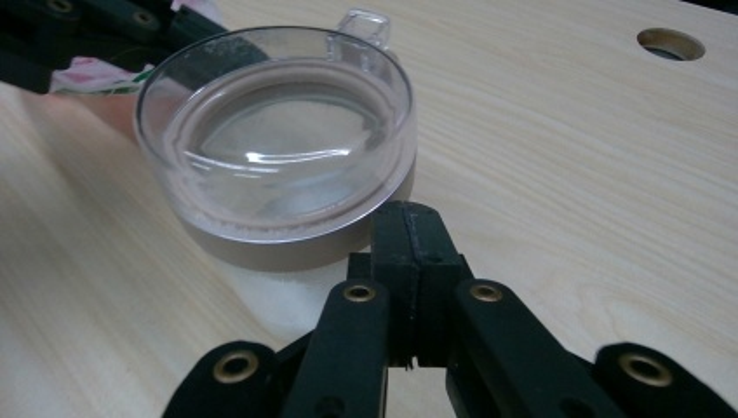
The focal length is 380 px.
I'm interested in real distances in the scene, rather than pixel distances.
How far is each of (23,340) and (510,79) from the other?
0.327 meters

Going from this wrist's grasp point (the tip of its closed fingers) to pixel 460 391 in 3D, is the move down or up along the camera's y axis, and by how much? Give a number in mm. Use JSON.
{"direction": "down", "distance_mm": 28}

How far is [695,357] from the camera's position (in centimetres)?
16.4

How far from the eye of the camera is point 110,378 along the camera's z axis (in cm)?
16.2

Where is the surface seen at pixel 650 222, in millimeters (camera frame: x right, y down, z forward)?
(155, 7, 206)

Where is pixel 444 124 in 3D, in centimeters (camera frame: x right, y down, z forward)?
(5.1, -5.6, 25.4)

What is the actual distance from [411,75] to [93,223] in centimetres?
23.0

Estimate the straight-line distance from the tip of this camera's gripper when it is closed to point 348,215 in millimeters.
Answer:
15

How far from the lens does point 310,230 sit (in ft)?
0.349

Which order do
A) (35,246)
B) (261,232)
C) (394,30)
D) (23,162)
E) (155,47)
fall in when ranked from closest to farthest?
(261,232) < (155,47) < (35,246) < (23,162) < (394,30)

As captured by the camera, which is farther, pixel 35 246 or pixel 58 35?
pixel 35 246

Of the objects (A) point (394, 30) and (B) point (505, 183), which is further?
(A) point (394, 30)

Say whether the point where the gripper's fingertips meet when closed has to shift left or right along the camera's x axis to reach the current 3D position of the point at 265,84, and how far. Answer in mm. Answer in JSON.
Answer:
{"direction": "left", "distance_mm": 47}

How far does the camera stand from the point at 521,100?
0.882ft

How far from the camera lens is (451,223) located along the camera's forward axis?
20.7 centimetres

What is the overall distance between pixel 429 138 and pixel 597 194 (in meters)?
0.104

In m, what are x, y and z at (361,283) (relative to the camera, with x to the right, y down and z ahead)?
(-0.001, 0.014, 0.074)

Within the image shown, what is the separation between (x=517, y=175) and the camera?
8.95 inches

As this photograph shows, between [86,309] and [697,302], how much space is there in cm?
29.2

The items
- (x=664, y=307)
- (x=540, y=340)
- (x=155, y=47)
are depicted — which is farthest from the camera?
(x=664, y=307)

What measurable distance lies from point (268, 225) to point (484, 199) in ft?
0.465

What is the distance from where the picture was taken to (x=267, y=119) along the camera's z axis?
0.135 meters

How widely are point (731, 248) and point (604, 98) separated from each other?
0.125m

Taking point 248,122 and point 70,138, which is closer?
point 248,122

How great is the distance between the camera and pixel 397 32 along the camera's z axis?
323 millimetres

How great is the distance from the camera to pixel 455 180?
8.88 inches

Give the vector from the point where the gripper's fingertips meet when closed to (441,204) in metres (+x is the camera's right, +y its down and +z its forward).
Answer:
(0.032, -0.009, 0.102)
